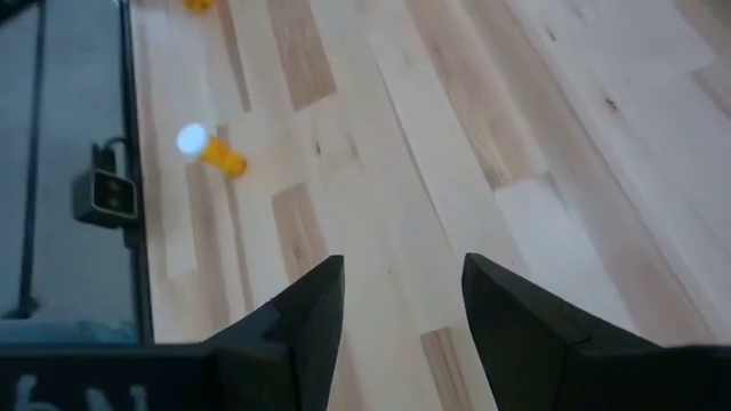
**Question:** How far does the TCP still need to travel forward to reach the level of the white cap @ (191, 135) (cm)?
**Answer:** about 20.8 centimeters

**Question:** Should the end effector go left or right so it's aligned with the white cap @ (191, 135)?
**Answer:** left

